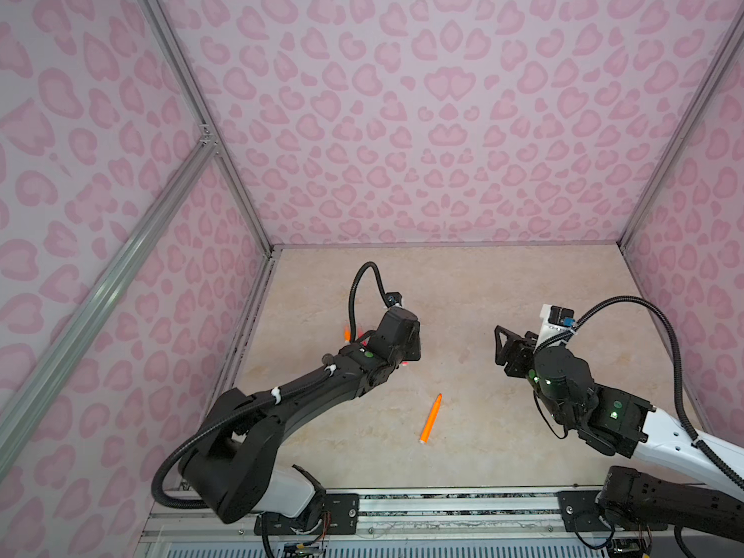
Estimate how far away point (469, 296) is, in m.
1.105
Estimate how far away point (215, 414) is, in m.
0.452
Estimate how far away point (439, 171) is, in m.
1.063
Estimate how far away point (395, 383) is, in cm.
93.1
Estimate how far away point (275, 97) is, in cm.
90.1
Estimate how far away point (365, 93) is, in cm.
90.4
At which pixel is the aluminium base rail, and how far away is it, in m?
(512, 510), 0.761 m
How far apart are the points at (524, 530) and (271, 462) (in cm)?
54.8
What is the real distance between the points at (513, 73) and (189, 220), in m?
0.840
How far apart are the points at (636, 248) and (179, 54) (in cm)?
133.8
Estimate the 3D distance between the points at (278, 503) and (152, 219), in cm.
57.9
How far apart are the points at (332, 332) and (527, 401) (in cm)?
54.0
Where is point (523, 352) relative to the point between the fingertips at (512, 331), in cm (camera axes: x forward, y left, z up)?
-10.8, 0.6, -2.0
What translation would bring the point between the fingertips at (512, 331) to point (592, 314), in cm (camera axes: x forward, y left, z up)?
-13.6, -9.8, 4.6
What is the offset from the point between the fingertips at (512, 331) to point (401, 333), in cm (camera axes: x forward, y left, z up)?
-5.7, 21.5, 0.5
